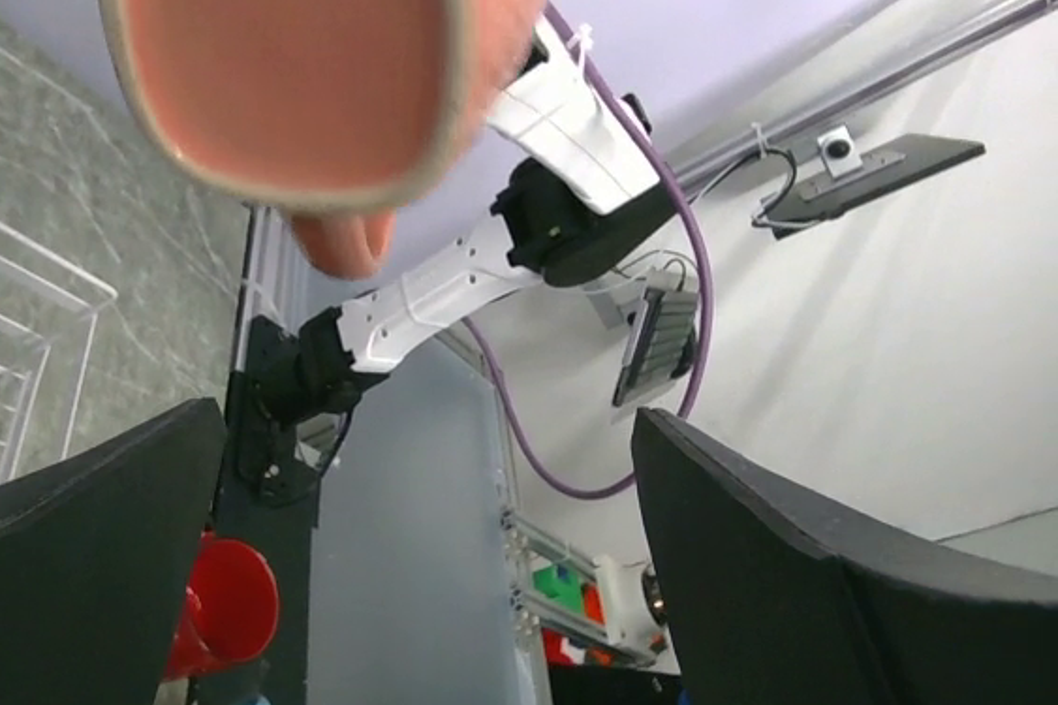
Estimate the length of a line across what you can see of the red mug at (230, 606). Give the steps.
Real size ~ 8.8 cm
Opposite edges: (214, 671), (247, 545)
Size in pixels = sqrt((247 - 214)**2 + (671 - 545)**2) = 130 px
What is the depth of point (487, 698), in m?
0.873
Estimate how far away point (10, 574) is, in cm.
7.9
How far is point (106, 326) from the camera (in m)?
0.638
